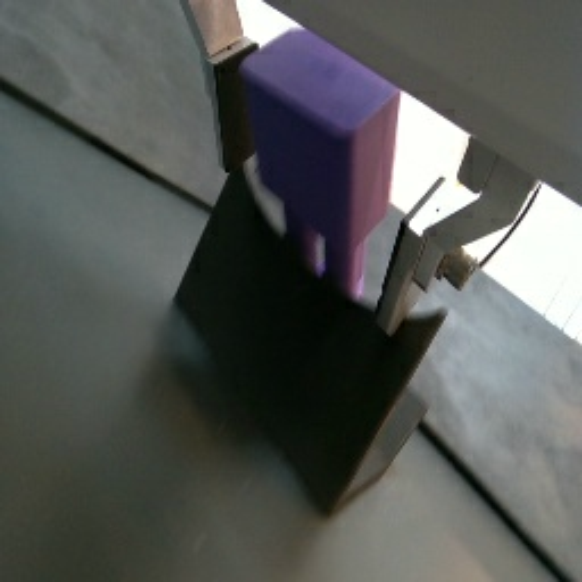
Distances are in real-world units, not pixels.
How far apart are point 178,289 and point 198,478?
10.5 centimetres

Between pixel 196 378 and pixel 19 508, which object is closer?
pixel 19 508

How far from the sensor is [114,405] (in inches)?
4.34

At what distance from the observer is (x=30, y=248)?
14.4 cm

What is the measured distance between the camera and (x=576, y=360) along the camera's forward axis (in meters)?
0.373

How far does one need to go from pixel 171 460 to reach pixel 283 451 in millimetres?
58

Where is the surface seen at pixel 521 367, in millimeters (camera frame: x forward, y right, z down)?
(366, 246, 57)

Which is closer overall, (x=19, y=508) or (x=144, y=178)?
(x=19, y=508)

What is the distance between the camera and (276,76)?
12.3 centimetres

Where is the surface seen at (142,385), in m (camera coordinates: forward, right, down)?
(0.126, -0.051, 0.025)

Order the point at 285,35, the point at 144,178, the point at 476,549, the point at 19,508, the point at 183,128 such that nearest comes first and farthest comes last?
the point at 19,508
the point at 285,35
the point at 476,549
the point at 144,178
the point at 183,128

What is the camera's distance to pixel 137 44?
1.259 feet

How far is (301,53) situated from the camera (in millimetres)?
127

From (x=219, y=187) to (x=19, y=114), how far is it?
0.794ft

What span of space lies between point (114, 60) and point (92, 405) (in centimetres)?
34.5

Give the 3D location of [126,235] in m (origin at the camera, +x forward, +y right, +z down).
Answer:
(0.224, -0.100, -0.028)

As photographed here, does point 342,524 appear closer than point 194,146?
Yes

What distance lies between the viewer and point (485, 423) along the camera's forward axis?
33.0 centimetres

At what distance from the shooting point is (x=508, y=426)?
0.329 metres

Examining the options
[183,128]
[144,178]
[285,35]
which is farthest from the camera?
[183,128]

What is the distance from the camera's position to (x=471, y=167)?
91mm

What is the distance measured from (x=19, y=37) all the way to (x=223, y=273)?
0.840 feet

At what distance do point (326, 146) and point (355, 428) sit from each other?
8.0 cm
